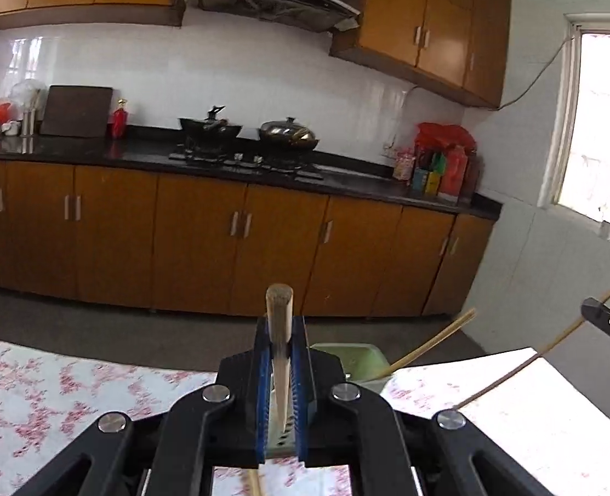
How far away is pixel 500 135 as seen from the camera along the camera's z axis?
1.87 metres

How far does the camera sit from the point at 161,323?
1.50 metres

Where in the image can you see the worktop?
[7, 406]

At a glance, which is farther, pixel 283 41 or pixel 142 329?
pixel 283 41

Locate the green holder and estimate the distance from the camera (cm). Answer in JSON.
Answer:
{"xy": [359, 357], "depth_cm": 39.3}

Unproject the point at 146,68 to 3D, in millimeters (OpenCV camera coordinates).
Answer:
(-861, -994, 1525)

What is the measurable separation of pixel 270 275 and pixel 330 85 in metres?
1.19

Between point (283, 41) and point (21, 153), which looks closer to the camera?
point (21, 153)

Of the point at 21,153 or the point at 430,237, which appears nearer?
the point at 21,153

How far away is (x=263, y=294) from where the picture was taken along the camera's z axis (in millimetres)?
1629

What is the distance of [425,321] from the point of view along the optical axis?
6.953ft

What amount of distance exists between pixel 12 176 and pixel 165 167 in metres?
0.74

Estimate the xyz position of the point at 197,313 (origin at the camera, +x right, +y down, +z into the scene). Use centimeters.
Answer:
(-54.7, 33.8, 164.4)

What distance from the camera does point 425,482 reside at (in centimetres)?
6.3

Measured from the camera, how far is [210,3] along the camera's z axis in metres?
1.38

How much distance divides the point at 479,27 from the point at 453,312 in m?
1.88

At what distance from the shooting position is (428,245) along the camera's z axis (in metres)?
1.80

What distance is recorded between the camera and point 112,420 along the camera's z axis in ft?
0.20

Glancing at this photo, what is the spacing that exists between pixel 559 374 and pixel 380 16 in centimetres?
173.2
